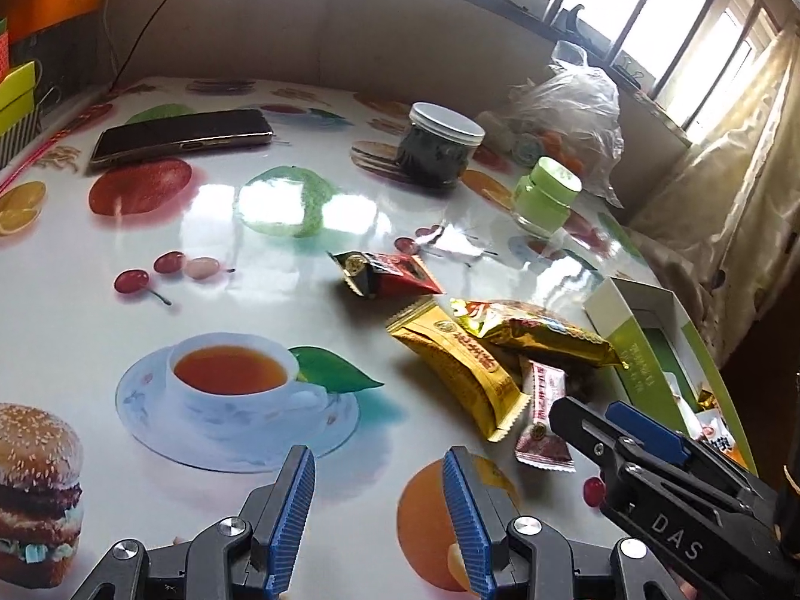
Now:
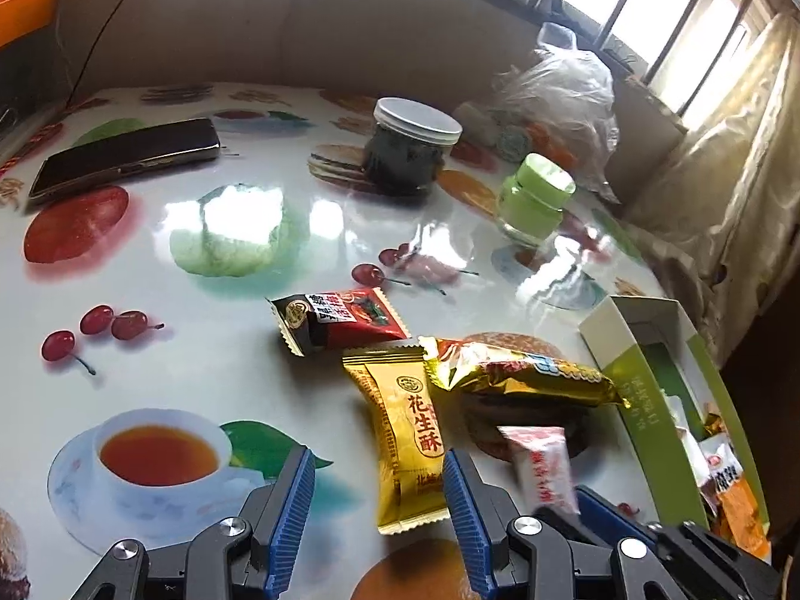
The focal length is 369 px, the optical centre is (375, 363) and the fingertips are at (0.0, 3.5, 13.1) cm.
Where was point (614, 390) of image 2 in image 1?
[614, 353]
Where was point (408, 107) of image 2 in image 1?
[438, 111]
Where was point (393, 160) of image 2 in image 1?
[424, 157]
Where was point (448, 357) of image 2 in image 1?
[476, 314]
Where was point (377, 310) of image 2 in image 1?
[417, 271]
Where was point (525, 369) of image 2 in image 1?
[539, 327]
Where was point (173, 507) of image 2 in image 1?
[242, 413]
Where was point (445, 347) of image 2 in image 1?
[473, 307]
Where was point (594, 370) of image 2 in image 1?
[596, 335]
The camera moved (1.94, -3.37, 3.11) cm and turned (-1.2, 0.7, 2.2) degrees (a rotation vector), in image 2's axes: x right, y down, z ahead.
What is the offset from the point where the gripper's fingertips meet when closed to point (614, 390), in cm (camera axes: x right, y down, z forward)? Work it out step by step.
Match in image 1: (614, 353)
Lens distortion: too large to triangulate
Depth by eye ≈ 18.3 cm
Right of the camera ≈ 14.1 cm
Down from the camera ≈ 1.6 cm
From the fingertips = (right, down, depth) − fingertips = (14.1, 1.6, 18.3) − (0.0, 3.5, 13.1) = (14.1, -1.9, 5.2) cm
Would closing now pinch that exact spot? no
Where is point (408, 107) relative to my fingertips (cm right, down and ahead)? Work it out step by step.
Match in image 1: (438, 111)
Lens distortion: too large to triangulate
Depth by eye ≈ 23.8 cm
Right of the camera ≈ 2.6 cm
Down from the camera ≈ -20.1 cm
From the fingertips = (right, down, depth) − fingertips = (2.6, -20.1, 23.8) − (0.0, 3.5, 13.1) = (2.6, -23.6, 10.7) cm
Would closing now pinch that exact spot? no
